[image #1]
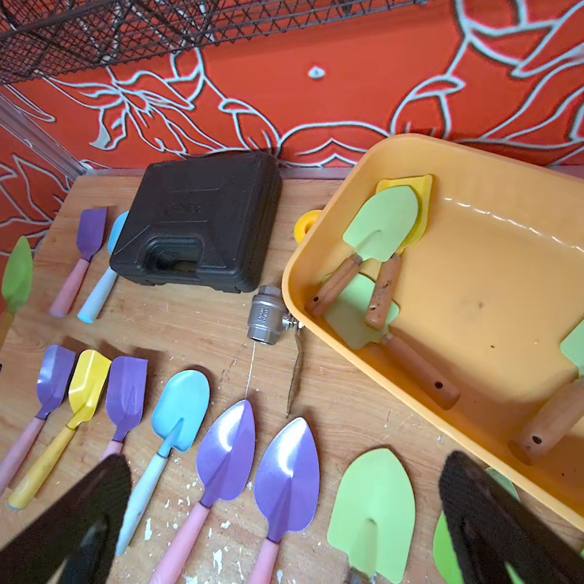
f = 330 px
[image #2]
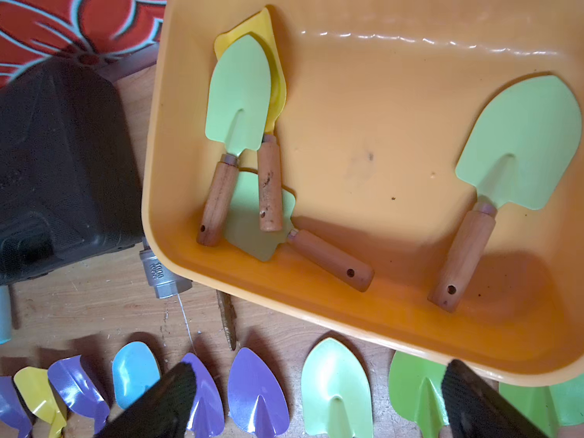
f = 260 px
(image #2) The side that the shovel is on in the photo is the right.
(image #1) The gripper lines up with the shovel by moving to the left.
